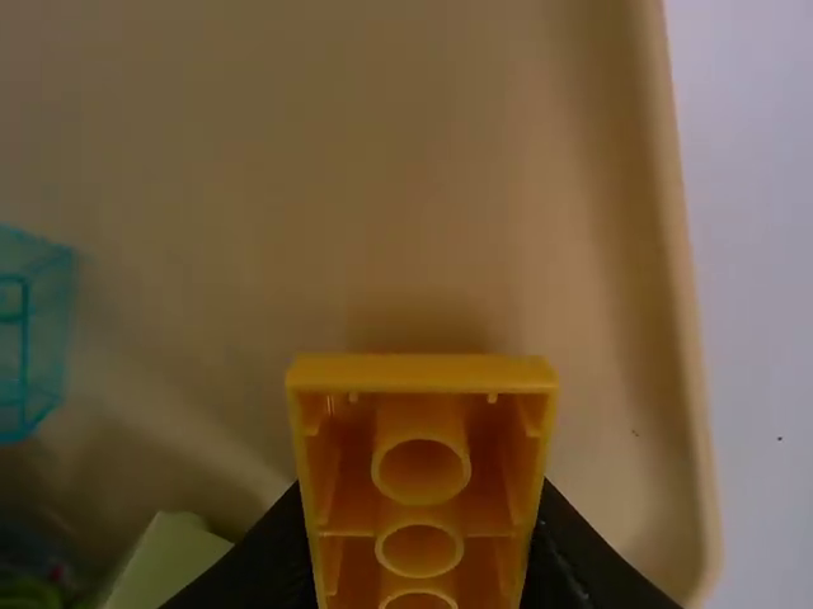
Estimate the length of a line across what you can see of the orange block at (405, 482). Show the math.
Physical size ≈ 3.1 cm
Edge pixels: (300, 482), (541, 482)
Size in the image = 541 − 300 = 241 px
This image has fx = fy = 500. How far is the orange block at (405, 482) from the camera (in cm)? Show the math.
Distance = focal length × physical size / size in the image = 500 × 3.1 / 241 = 6.4 cm
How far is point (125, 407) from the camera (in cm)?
9.1
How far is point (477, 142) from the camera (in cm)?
6.8
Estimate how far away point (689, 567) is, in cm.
9.8
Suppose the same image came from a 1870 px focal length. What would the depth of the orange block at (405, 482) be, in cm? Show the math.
Distance = focal length × physical size / size in the image = 1870 × 3.1 / 241 = 24.1 cm
